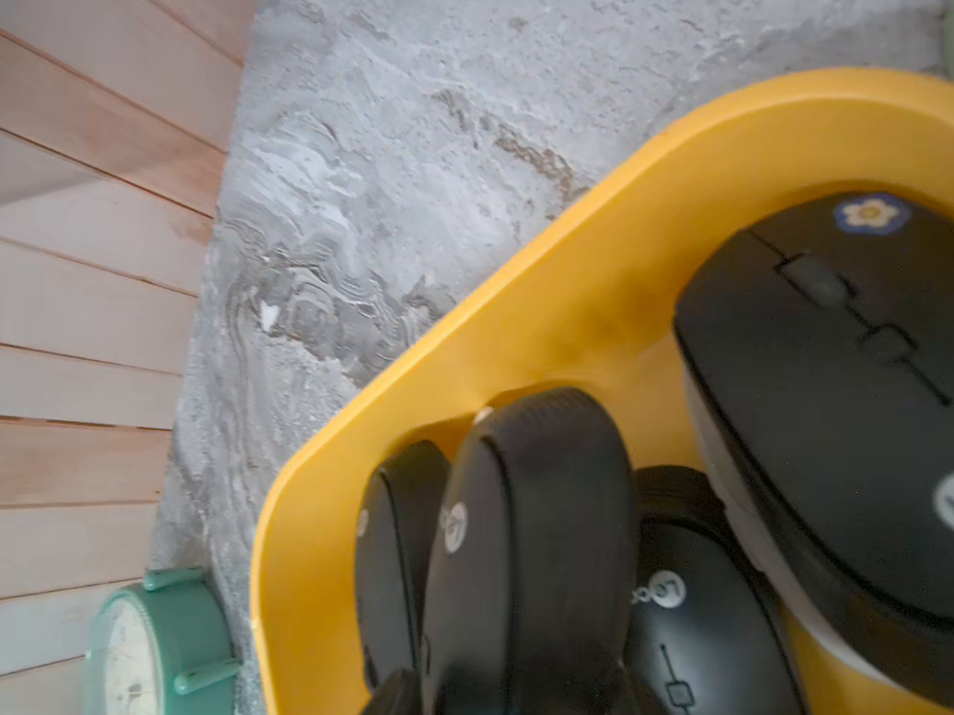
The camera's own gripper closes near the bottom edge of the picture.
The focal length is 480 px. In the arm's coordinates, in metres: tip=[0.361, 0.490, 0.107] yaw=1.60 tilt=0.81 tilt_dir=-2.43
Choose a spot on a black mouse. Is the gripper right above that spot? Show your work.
Black mouse: at (528, 555)
Spot straight below the gripper: (520, 694)
Error right in the image ≈ 0.010 m
Error up in the image ≈ 0.027 m
Image right, in the arm's axes = (cos(yaw), sin(yaw)) = (cos(1.60), sin(1.60)) = (-0.029, 1.000)
Image up, in the arm's axes = (-sin(yaw), cos(yaw)) = (-1.000, -0.029)
Move = error right * image right + error up * image up = 0.010 * (-0.029, 1.000) + 0.027 * (-1.000, -0.029) = (-0.027, 0.009) m
Goal = tip + move = (0.361, 0.490) + (-0.027, 0.009) = (0.334, 0.499) m
Distance to move = sqrt((-0.027)^2 + 0.009^2) = 0.028 m
Lined up (within 0.02 m)? 0.028 >= 0.02, so no
